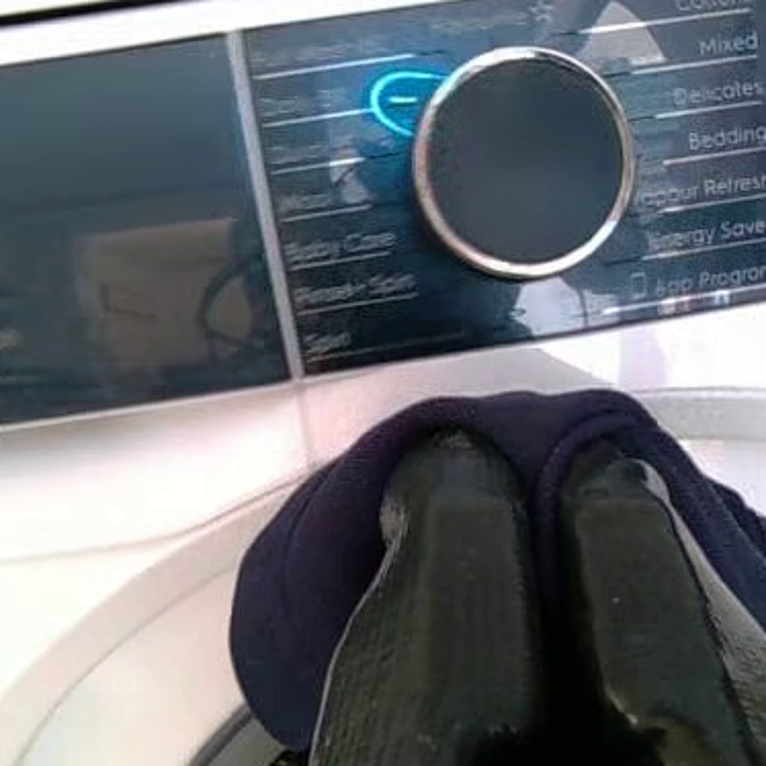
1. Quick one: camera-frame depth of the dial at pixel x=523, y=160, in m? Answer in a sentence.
The dial at pixel x=523, y=160 is at a depth of 0.204 m.
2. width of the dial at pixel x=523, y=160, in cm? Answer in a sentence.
The real width of the dial at pixel x=523, y=160 is roughly 5.4 cm.
